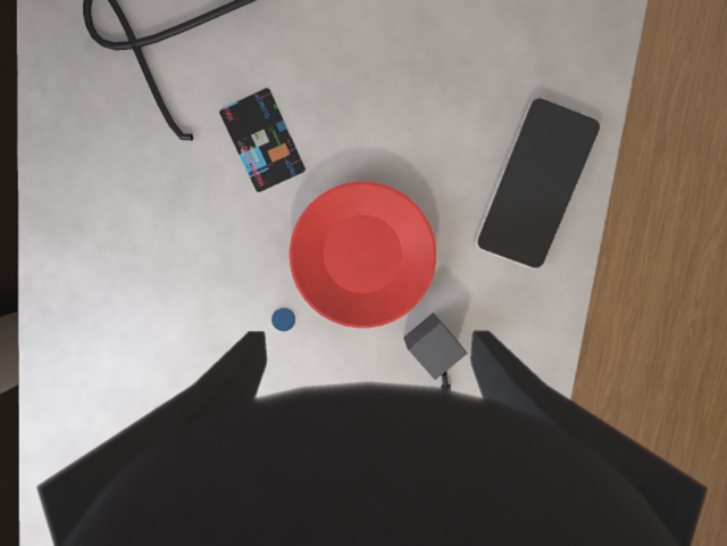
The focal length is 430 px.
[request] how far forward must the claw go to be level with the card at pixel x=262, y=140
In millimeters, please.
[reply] Roughly 305 mm ahead of the tips.
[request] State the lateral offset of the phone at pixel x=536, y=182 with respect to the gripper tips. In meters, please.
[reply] Roughly 0.165 m to the right.
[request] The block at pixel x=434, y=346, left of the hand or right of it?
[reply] Confirmed: right.
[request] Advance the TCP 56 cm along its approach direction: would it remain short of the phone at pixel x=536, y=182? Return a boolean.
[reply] false
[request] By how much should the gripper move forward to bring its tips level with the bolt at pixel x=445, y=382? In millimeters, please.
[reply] Estimated 263 mm.
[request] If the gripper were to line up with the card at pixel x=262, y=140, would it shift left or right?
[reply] The answer is left.
